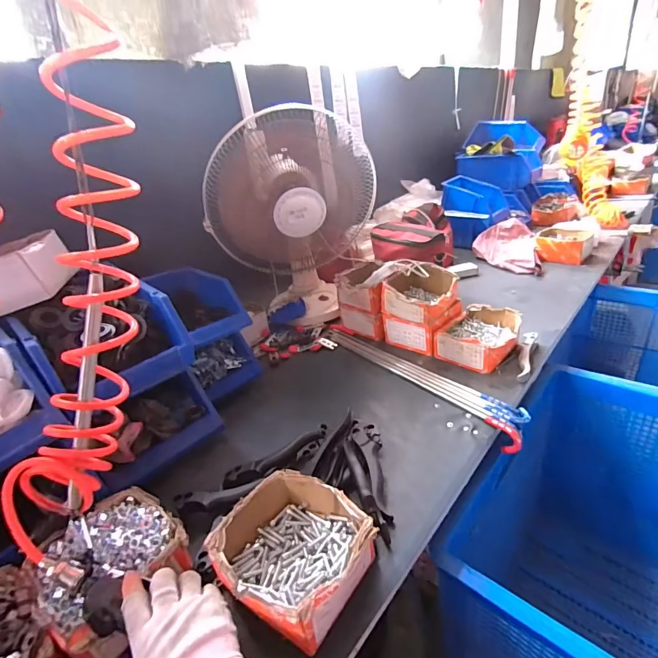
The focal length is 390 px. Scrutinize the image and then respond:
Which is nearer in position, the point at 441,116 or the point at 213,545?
the point at 213,545

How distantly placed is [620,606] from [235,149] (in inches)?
59.14

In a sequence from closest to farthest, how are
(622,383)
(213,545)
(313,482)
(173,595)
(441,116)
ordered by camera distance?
(173,595), (213,545), (313,482), (622,383), (441,116)

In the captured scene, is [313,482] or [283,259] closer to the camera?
[313,482]

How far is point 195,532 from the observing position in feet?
1.84

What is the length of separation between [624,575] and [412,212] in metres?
1.15

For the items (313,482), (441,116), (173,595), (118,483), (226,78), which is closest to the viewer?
(173,595)

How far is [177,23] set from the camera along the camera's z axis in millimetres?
916

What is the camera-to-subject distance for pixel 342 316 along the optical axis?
1.03 meters

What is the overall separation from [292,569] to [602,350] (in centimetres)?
131.4

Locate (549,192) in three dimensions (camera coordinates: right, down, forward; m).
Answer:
(1.062, -0.656, 1.836)

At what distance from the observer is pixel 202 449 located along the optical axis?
2.347ft

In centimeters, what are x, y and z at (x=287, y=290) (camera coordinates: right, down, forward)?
(-12.5, -11.9, 123.5)

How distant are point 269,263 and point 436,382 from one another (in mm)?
600

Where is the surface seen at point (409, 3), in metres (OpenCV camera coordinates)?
(0.388, -1.548, 1.863)

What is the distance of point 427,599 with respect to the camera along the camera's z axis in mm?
811

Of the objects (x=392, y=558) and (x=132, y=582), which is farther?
(x=392, y=558)

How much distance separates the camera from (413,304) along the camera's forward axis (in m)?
0.84

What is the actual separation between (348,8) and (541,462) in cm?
194.5

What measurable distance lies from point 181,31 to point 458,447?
1.07 m

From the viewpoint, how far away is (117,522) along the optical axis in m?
0.52

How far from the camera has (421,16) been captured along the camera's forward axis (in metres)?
1.90

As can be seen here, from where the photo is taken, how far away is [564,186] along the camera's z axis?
1.80m
